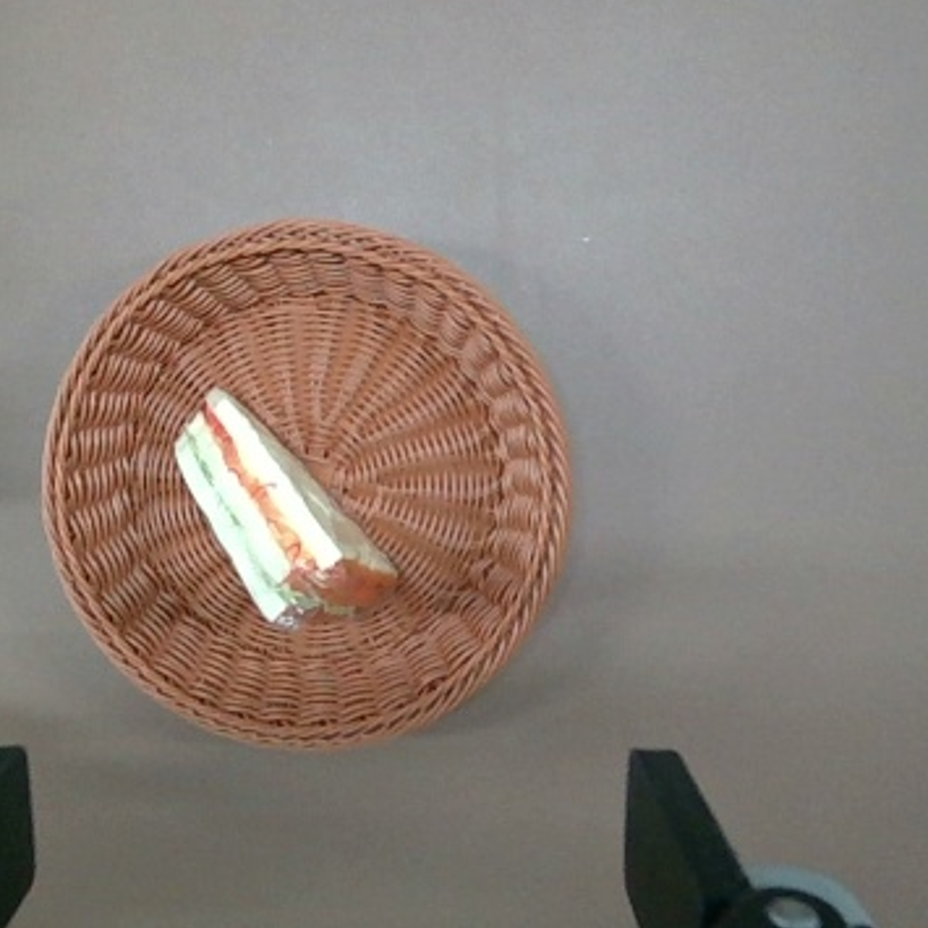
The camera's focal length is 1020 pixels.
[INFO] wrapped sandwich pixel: (281, 511)
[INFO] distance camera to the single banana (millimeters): Single banana not found.
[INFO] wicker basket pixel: (432, 322)
